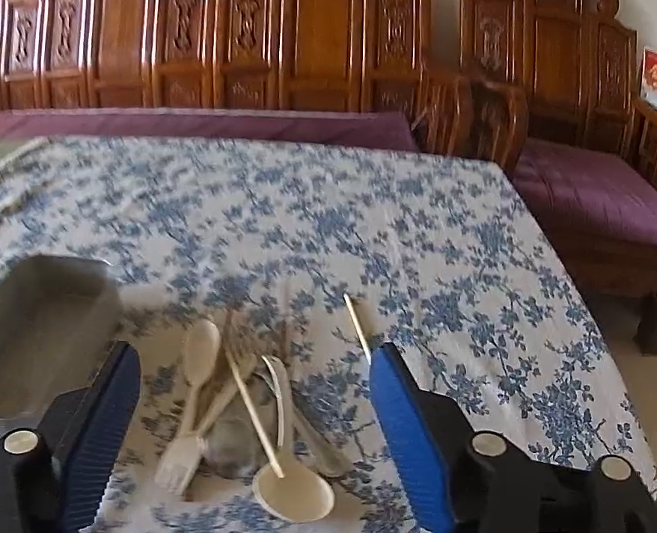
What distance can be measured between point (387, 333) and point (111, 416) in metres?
0.381

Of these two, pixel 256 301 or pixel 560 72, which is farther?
pixel 560 72

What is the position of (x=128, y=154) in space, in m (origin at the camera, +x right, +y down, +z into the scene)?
(-0.372, -0.210, 0.788)

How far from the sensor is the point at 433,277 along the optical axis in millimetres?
538

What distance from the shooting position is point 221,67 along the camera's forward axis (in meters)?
1.392

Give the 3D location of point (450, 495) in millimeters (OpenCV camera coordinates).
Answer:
(23, 41, 74)

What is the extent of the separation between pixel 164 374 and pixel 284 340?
0.388ft

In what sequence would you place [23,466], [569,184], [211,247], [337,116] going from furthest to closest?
[337,116], [569,184], [211,247], [23,466]

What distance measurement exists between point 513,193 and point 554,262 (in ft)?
0.688

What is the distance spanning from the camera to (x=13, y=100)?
4.712 feet

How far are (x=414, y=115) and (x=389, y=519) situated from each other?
1.327 meters

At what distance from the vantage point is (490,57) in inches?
52.93

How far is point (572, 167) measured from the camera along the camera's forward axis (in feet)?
3.843

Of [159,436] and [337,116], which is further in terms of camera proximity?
[337,116]

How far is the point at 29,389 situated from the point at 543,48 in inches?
64.15

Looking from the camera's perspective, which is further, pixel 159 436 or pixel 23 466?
pixel 159 436

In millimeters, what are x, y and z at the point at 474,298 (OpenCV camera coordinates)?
(168, 38, 511)

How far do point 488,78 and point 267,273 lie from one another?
1.192 metres

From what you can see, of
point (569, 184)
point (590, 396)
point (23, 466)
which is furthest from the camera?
point (569, 184)

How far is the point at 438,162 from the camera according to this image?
2.778ft

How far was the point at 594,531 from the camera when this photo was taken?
61mm

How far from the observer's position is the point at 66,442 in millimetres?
73

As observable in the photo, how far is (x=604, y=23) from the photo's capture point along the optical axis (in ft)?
4.091
